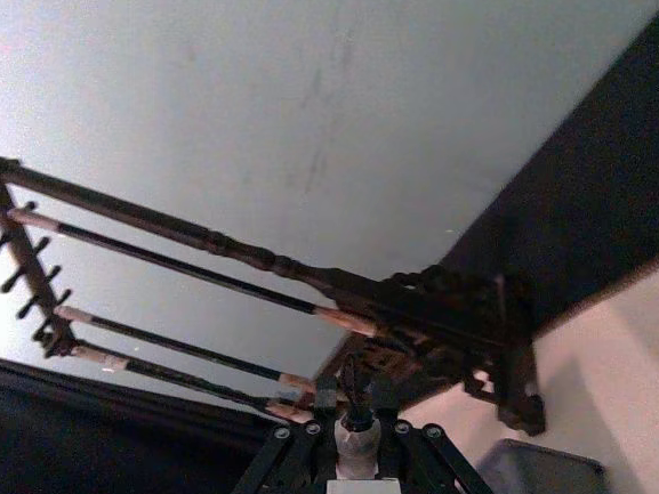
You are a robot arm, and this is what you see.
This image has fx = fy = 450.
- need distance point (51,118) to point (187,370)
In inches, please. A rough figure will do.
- roughly 24 in
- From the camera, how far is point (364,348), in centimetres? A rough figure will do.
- roughly 31 cm
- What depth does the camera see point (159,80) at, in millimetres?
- roughly 365 mm
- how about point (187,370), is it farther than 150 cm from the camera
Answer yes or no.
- no
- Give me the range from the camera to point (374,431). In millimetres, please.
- roughly 137 mm
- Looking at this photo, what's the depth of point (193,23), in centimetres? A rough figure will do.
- roughly 32 cm
